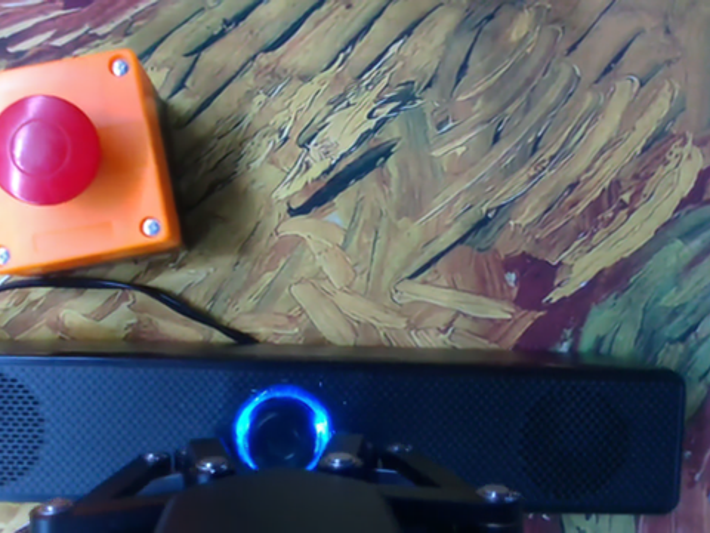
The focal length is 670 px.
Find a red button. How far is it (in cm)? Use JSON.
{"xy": [42, 147], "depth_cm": 23.6}
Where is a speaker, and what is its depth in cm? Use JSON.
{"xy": [15, 421], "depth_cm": 26.5}
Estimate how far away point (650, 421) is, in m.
0.264
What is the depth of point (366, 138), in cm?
32.6
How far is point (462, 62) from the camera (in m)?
0.328
